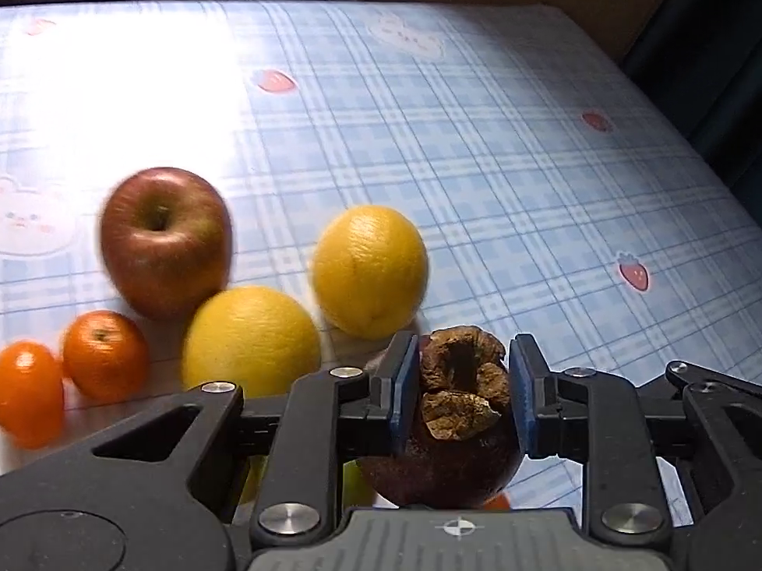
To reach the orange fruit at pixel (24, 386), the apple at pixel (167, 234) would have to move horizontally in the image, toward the left.
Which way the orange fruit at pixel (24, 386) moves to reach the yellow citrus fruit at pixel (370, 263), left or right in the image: right.
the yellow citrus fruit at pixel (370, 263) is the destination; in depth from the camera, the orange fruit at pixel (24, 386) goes farther
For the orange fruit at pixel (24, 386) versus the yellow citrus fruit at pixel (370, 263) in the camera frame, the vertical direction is down.
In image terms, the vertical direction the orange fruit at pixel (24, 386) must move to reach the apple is up.
